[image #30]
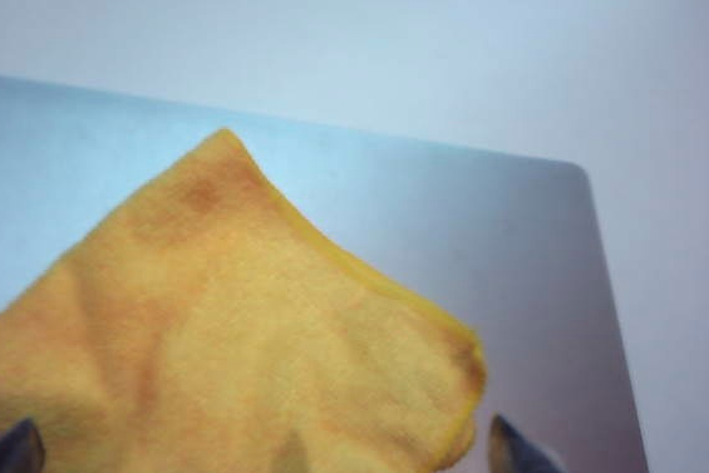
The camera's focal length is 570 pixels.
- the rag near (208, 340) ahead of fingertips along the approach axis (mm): 87
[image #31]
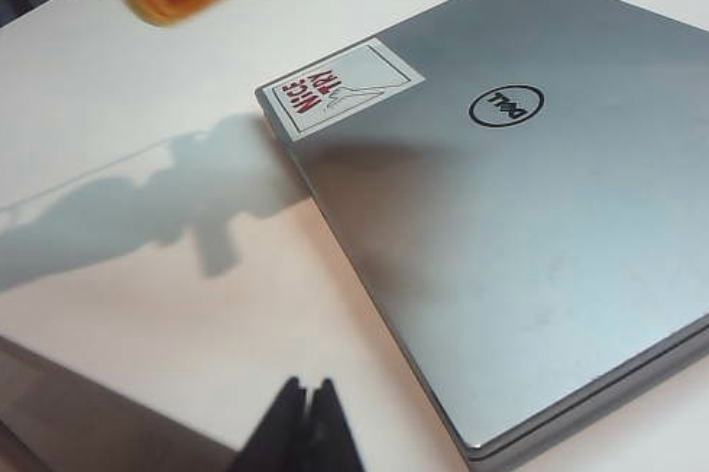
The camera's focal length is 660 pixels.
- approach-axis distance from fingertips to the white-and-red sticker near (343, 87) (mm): 326
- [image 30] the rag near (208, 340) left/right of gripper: left
